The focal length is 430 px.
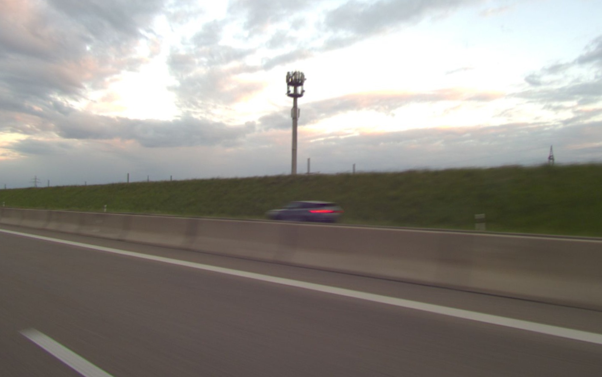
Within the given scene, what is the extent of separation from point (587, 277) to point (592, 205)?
74.7 ft

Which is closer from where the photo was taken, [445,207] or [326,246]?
[326,246]

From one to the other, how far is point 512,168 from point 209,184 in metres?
35.2

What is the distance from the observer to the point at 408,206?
3144cm

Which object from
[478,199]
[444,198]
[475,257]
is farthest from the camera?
[444,198]

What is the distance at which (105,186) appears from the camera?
76305mm

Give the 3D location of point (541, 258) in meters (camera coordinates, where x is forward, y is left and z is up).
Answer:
(5.74, -3.23, -0.91)

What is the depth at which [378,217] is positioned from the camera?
21.1m

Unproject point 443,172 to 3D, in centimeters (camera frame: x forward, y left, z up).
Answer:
(3413, -1145, 124)

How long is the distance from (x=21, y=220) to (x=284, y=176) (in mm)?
28269

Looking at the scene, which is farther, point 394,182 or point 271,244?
point 394,182

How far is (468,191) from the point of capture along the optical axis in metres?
30.3

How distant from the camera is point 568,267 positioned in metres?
5.50

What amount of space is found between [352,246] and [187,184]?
5230cm

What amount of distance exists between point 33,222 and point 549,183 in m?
29.2

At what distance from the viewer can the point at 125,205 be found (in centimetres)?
5994

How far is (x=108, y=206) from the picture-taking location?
6264 cm

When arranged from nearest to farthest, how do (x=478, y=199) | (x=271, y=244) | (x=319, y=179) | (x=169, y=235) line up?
(x=271, y=244) < (x=169, y=235) < (x=478, y=199) < (x=319, y=179)

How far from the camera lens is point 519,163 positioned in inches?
1213

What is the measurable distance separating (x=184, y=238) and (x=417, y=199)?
2371 cm

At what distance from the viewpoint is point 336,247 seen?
26.0ft

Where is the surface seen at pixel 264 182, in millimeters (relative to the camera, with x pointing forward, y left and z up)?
(46914, 4027, 632)

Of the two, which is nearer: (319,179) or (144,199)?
(319,179)
